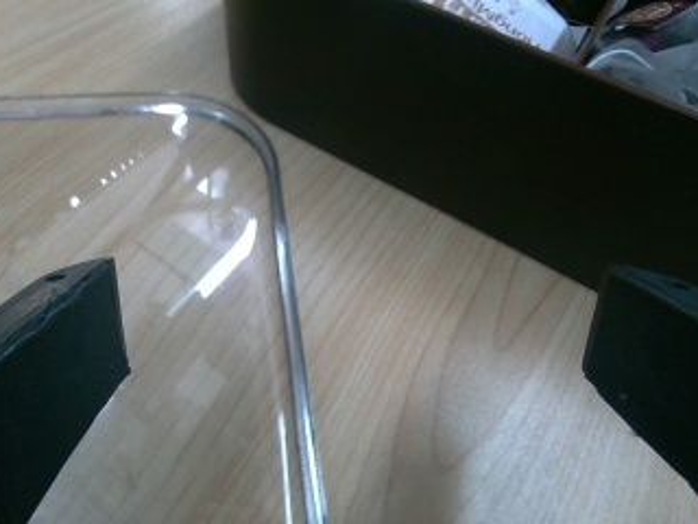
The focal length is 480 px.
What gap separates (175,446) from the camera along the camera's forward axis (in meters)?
0.114

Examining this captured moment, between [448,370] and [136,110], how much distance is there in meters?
0.145

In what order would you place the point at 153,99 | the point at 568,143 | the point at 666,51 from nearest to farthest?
the point at 568,143
the point at 666,51
the point at 153,99

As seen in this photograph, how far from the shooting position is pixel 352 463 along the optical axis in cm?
11.8

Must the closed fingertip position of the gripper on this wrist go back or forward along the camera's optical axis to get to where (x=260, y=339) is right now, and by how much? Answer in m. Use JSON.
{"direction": "forward", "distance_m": 0.018}

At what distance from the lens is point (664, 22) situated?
6.49 inches

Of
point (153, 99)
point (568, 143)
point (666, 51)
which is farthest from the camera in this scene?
point (153, 99)

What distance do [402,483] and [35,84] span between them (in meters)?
0.193

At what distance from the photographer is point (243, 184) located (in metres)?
0.160

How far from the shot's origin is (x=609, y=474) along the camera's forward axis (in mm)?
127

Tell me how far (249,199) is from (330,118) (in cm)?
3.9

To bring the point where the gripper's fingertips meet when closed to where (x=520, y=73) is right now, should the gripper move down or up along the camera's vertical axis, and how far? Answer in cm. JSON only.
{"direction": "up", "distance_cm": 5.4}

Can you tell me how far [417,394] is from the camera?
130 millimetres

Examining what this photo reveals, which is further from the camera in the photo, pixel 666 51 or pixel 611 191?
pixel 666 51

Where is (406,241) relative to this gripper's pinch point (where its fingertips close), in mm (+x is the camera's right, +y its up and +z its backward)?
(19, 14, -43)

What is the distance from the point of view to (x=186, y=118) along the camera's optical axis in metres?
0.174

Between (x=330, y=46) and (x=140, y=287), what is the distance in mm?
91

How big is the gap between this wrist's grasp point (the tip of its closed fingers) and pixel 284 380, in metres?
0.033

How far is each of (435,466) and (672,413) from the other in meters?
0.062

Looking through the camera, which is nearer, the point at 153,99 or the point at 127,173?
the point at 127,173

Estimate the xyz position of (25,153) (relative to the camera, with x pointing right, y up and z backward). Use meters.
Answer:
(-0.113, 0.038, -0.155)

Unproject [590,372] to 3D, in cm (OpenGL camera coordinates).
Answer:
(4.2, -2.0, -8.7)

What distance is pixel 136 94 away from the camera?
6.99 inches

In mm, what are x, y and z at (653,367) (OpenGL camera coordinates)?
(46, -16, -75)

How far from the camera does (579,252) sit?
148mm

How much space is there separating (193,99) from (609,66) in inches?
5.46

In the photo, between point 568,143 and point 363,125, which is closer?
point 568,143
